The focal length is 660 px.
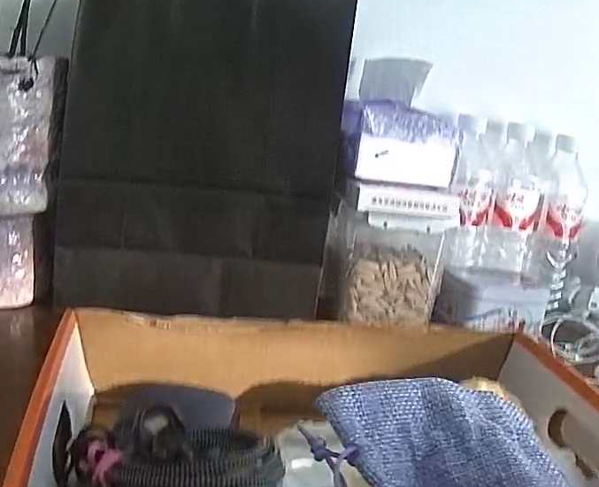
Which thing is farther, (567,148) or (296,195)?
(567,148)

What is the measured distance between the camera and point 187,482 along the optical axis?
0.276 m

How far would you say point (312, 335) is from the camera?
1.497 ft

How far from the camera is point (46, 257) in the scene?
632mm

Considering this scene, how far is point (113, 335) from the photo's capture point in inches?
16.88

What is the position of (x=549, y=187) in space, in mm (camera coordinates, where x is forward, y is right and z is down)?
(741, 291, -73)

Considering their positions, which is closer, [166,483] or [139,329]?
[166,483]

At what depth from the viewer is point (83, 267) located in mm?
605

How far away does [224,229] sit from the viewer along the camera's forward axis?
2.028 ft

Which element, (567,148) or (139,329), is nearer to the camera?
(139,329)

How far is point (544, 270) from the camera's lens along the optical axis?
75.7cm

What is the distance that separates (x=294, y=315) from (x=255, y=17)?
0.287 meters

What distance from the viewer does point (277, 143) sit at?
1.988 feet

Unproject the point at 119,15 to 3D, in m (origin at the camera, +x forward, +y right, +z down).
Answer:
(0.569, -0.164, -0.213)

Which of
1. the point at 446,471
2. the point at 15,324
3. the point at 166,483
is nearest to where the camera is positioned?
the point at 446,471

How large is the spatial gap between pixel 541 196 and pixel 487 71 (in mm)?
158

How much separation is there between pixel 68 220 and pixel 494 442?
49.3 cm

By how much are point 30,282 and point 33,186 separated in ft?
0.326

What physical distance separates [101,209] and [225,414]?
10.99 inches

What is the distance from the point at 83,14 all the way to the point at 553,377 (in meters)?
0.498

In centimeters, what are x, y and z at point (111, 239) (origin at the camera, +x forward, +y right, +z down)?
(60.6, -17.6, -0.7)

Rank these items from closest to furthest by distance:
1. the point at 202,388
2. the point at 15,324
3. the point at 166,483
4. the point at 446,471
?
the point at 446,471
the point at 166,483
the point at 202,388
the point at 15,324

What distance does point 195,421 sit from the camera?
0.385 m
